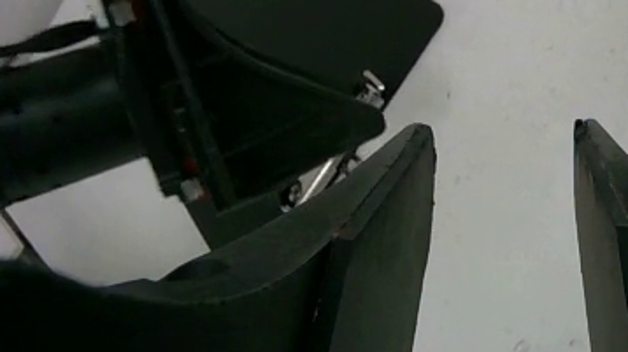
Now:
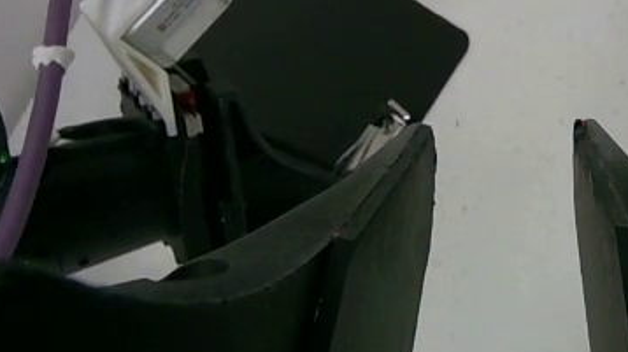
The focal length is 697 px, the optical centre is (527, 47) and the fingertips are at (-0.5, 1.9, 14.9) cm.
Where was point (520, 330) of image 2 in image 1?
[514, 296]
